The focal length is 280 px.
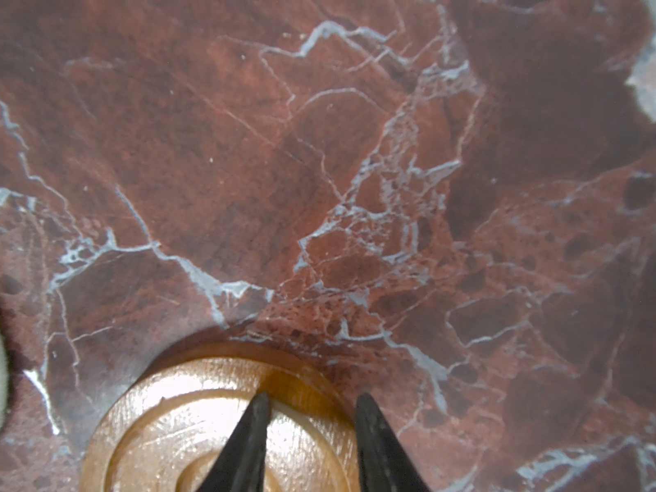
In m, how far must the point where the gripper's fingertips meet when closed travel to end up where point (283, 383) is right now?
0.01

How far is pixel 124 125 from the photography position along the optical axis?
0.294 feet

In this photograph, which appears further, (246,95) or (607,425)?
(607,425)

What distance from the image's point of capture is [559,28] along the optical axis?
9.5 centimetres

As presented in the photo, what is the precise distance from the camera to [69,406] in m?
0.10

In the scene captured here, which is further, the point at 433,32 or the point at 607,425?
the point at 607,425

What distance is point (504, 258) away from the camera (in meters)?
0.10

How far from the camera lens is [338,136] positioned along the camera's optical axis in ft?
0.31

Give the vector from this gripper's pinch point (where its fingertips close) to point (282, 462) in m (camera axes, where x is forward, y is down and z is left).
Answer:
(0.000, 0.019, 0.008)

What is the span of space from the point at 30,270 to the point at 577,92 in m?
0.20

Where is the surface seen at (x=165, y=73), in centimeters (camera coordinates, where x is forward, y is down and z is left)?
(8.9, -5.4, 5.4)

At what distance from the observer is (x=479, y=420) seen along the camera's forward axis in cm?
11.1

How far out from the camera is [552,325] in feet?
0.35

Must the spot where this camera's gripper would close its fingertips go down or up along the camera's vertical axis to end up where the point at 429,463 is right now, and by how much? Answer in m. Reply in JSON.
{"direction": "down", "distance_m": 0.029}

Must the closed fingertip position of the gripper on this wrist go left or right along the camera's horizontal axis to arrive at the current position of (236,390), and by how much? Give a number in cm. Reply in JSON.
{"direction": "left", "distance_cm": 2.2}

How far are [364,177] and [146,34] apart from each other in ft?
0.28

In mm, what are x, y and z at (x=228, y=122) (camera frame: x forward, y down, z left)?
(92, -39, 34)

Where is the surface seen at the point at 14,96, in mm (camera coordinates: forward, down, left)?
(86, -48, 106)

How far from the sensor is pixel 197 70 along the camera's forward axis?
0.09 m

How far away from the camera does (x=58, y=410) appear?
100mm

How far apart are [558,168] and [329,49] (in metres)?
0.09

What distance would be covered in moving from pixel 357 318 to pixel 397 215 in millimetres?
38

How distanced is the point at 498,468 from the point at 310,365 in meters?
0.08

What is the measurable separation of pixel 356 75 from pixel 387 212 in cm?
4.3
